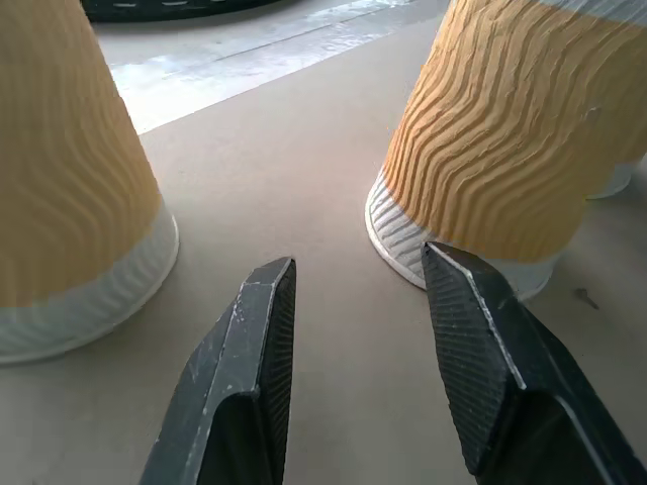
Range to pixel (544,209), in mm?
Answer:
107
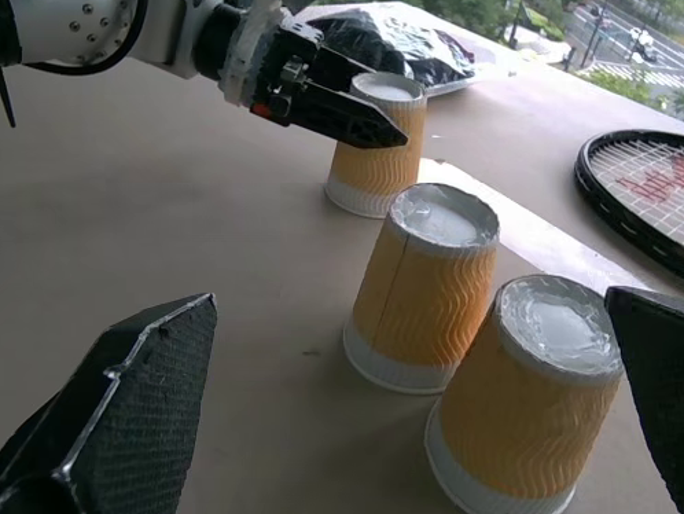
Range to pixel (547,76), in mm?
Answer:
655
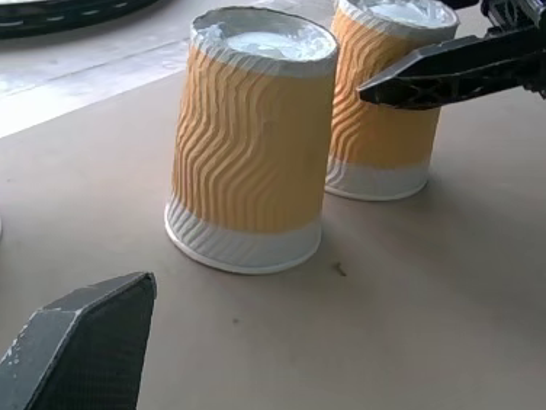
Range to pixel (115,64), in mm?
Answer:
369
